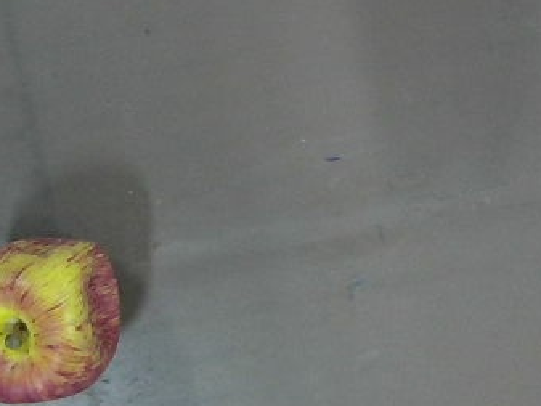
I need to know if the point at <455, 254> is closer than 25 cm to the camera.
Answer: nope
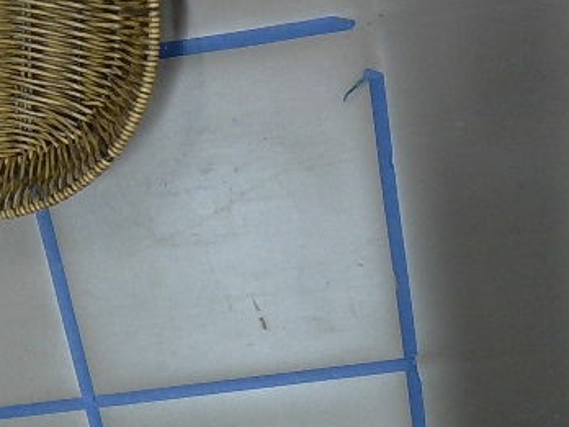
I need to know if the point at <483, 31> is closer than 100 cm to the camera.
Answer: yep
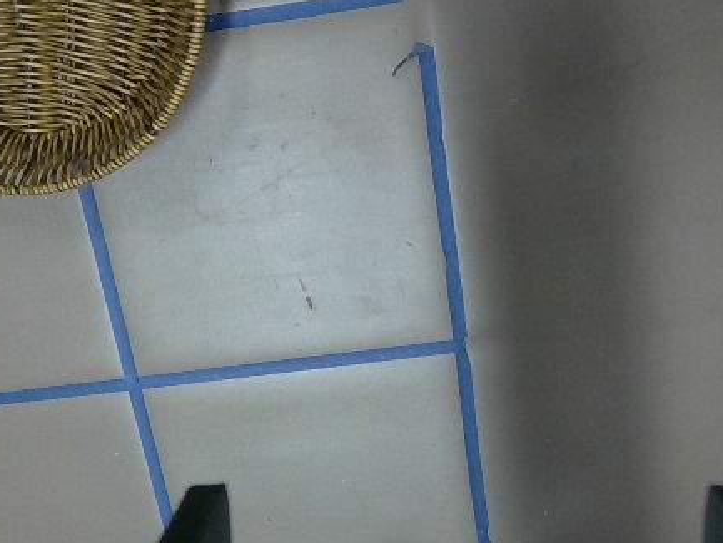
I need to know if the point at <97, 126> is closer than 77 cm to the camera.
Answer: yep
